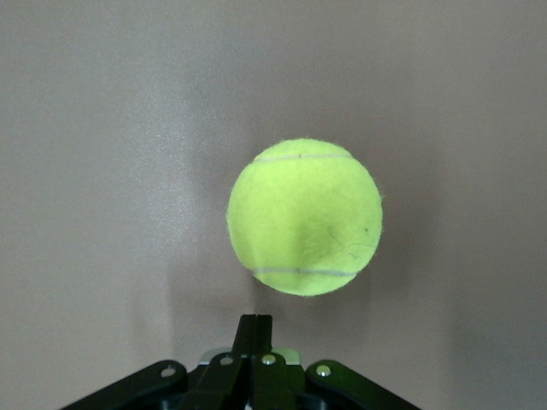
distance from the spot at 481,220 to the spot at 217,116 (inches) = 6.0
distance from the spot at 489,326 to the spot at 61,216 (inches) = 9.3
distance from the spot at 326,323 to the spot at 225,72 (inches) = 5.6
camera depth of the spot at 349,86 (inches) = 6.7
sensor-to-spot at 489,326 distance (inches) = 7.3
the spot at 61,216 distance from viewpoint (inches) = 6.5
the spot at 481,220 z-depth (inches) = 7.0
